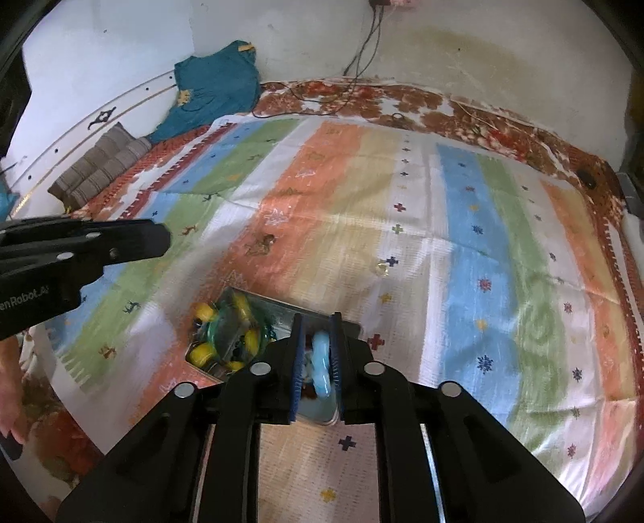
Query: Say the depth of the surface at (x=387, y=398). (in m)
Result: 0.059 m
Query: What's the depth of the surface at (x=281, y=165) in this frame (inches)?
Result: 18.9 in
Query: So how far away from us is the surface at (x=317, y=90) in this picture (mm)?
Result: 780 mm
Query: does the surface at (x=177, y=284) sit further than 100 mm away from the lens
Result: yes
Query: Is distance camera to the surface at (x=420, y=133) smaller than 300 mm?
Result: no
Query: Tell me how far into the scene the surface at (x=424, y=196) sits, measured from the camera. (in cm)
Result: 40.3 cm
